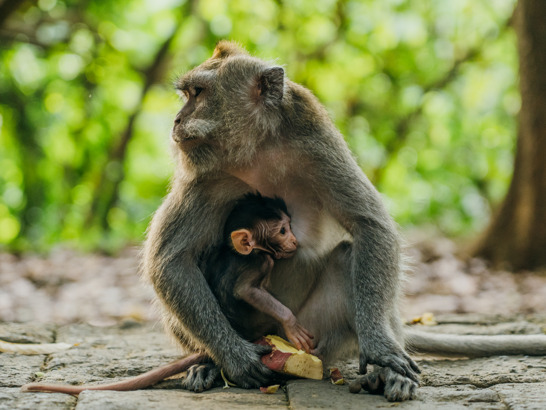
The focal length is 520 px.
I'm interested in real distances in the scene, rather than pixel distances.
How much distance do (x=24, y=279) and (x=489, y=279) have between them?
6271 mm

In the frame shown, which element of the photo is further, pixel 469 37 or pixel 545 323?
pixel 469 37

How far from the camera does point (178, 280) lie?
288 cm

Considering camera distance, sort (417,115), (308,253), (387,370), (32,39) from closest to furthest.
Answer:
1. (387,370)
2. (308,253)
3. (32,39)
4. (417,115)

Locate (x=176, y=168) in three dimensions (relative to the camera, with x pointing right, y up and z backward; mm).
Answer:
(-598, 225, -3251)

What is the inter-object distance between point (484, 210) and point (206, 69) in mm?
9149

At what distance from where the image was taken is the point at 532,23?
6.08m

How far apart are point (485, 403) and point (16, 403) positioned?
2.07m

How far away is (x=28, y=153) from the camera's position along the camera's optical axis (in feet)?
32.7

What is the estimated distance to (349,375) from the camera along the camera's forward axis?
3023 millimetres

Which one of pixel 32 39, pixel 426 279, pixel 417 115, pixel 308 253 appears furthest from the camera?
pixel 417 115

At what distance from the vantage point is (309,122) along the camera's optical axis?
2917 mm

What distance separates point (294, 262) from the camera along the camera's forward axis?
301 cm

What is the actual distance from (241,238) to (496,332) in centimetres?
219

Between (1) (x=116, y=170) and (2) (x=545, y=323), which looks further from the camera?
(1) (x=116, y=170)

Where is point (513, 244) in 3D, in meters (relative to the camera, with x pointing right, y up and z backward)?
(3.27, -0.53, -7.10)

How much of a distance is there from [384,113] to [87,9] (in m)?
5.85

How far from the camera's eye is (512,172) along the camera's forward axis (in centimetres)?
714

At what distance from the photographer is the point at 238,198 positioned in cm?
302

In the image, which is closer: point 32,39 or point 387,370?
point 387,370

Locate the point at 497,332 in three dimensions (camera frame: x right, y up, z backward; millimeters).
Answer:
(1634, -924, -3801)

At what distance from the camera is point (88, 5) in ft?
29.8

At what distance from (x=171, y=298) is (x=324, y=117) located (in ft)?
4.47
